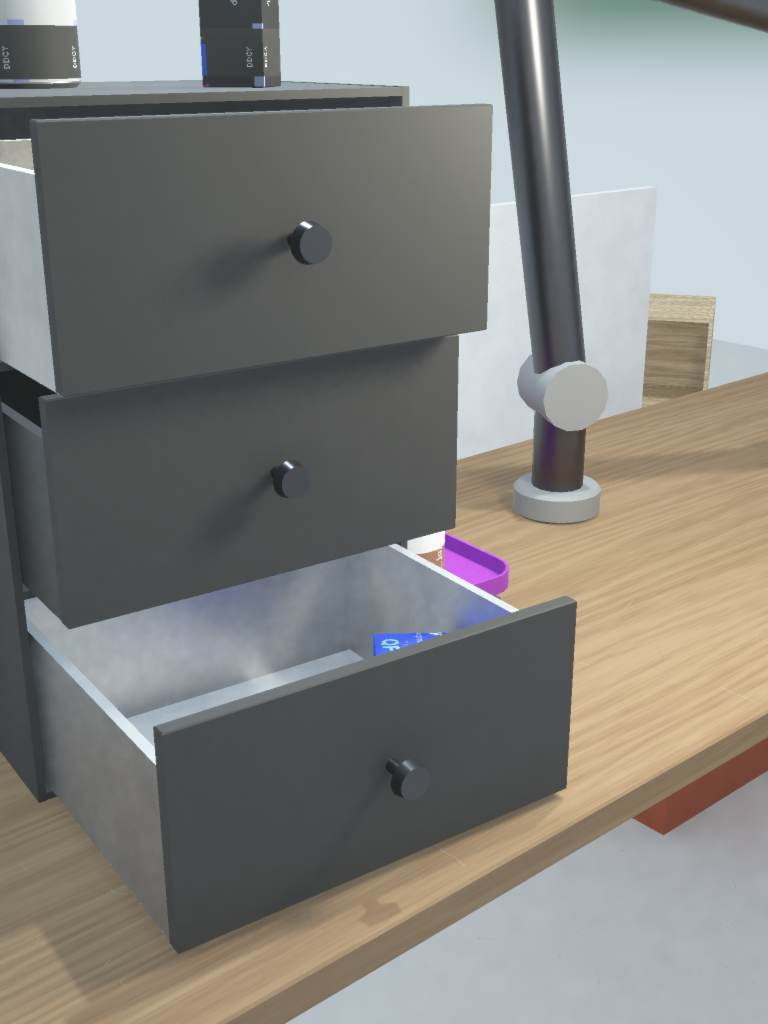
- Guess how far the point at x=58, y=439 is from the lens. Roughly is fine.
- approximately 792 millimetres
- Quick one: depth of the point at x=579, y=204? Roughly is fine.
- approximately 2215 millimetres
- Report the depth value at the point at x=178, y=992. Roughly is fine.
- approximately 764 millimetres
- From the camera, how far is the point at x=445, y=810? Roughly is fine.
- approximately 886 millimetres
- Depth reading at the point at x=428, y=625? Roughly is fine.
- approximately 1053 millimetres
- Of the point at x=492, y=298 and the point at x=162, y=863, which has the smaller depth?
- the point at x=162, y=863
